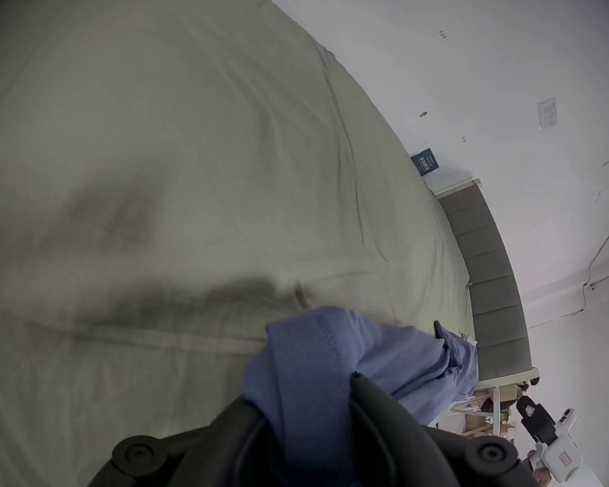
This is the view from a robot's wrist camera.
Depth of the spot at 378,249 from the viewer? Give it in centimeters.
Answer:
31.7 centimeters.
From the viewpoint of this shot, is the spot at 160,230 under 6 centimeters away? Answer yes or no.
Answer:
no
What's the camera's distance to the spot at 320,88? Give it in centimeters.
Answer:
About 39.6 centimeters from the camera.
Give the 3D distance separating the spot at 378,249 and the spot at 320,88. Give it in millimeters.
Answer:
339 millimeters
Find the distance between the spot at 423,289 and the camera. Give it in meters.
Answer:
The camera is 0.427 meters from the spot at 423,289.
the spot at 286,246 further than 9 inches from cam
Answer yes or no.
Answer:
no
